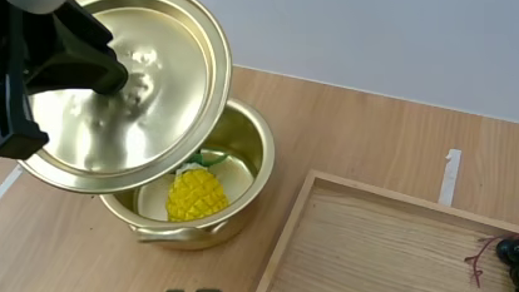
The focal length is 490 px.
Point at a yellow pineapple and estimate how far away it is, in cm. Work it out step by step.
Position in the image: (196, 193)
Edges: (166, 200), (219, 182)
Apparent size = sqrt((219 - 166)^2 + (200 - 182)^2) = 56 px
Real size: about 5.1 cm
Distance = focal length * real size / apparent size = 490 * 5.1 / 56 = 44.6 cm
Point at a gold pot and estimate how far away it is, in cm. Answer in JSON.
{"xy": [241, 156], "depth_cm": 50.8}
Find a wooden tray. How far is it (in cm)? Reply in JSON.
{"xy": [394, 288], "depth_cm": 41.1}
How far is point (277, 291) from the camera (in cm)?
42.0
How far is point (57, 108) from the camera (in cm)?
34.4
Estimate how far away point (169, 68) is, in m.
0.35
